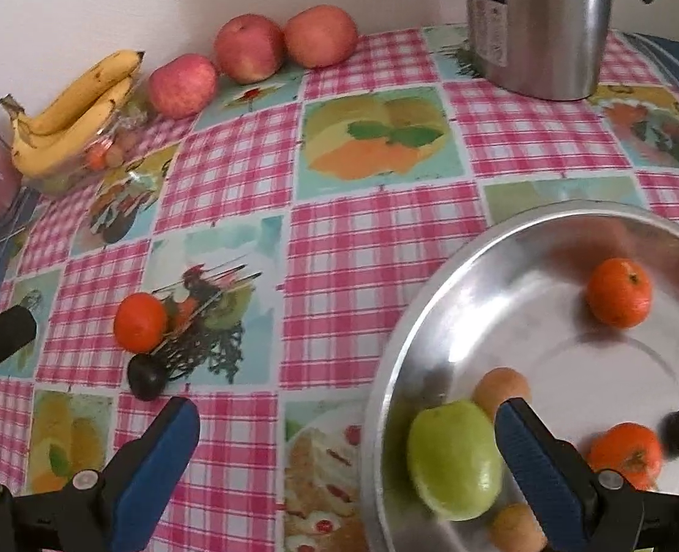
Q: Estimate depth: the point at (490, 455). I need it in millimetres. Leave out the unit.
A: 123
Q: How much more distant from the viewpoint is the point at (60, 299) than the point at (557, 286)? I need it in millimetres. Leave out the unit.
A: 105
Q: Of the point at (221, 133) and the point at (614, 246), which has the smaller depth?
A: point at (614, 246)
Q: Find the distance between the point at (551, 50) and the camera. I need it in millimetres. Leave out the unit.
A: 213
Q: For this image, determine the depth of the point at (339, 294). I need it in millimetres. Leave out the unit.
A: 208
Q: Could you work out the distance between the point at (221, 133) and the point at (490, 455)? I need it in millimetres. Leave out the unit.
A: 324
